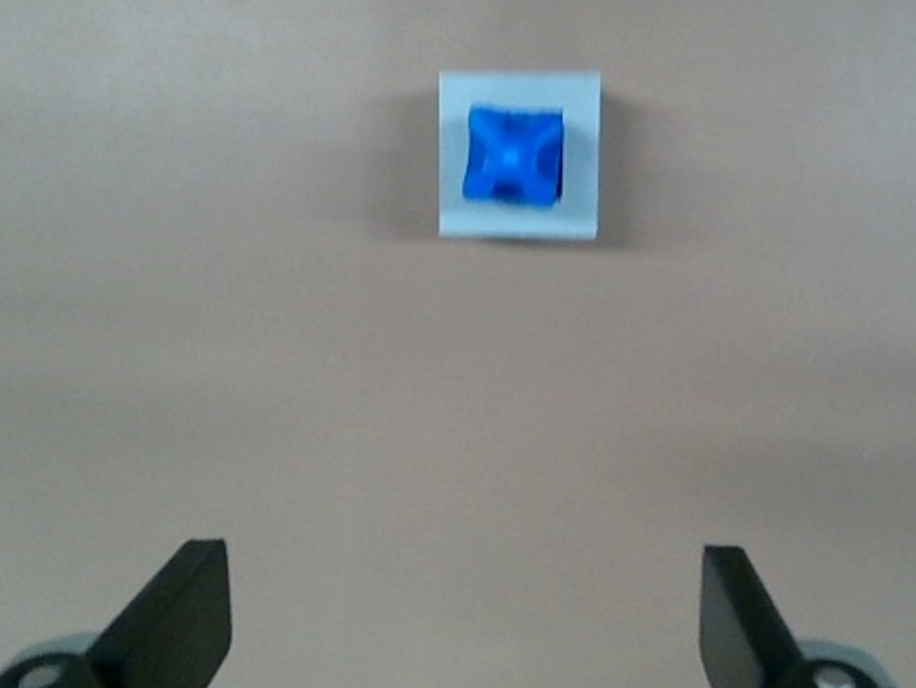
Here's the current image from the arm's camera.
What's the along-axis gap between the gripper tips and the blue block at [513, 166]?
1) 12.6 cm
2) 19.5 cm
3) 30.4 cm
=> 3
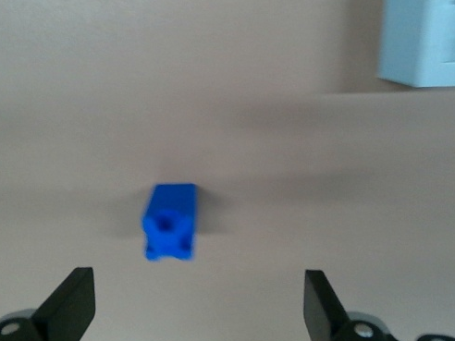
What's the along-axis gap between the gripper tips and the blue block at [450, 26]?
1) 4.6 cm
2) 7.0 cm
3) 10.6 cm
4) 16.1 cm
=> 4
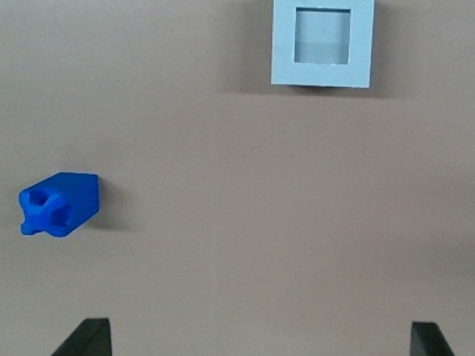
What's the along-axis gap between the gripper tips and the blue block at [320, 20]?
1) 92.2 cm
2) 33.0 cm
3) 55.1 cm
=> 2
